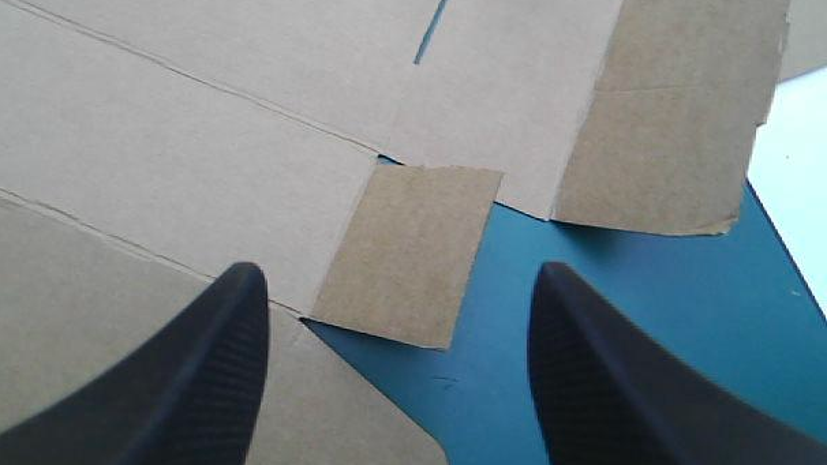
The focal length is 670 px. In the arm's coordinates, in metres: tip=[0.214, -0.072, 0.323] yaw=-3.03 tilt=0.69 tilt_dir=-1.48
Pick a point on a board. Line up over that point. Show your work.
Board: at (228, 41)
Spot straight below the gripper: (375, 344)
Offset right in the picture ≈ -0.092 m
Offset up in the picture ≈ 0.169 m
Picture right, in the arm's axes = (cos(yaw), sin(yaw)) = (cos(-3.03), sin(-3.03)) = (-0.994, -0.111)
Picture up, in the arm's axes = (-sin(yaw), cos(yaw)) = (0.111, -0.994)
Move = offset right × picture right + offset up × picture up = -0.092 × (-0.994, -0.111) + 0.169 × (0.111, -0.994) = (0.110, -0.158) m
Target = tip + move = (0.214, -0.072) + (0.110, -0.158) = (0.324, -0.230) m
Length of the move = √(0.110² + (-0.158)²) = 0.193 m
Lined up to begin with (within 0.02 m)? 0.193 ≥ 0.02, so no
